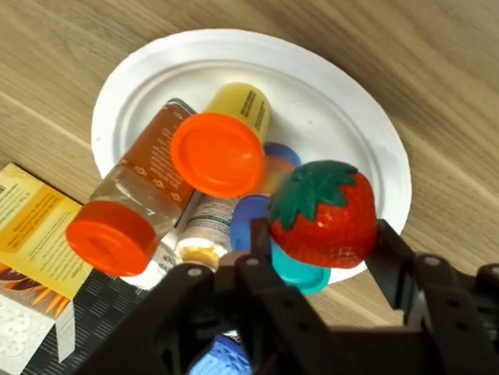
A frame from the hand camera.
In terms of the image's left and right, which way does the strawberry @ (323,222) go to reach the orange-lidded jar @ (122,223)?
left
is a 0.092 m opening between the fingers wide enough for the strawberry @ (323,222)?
yes
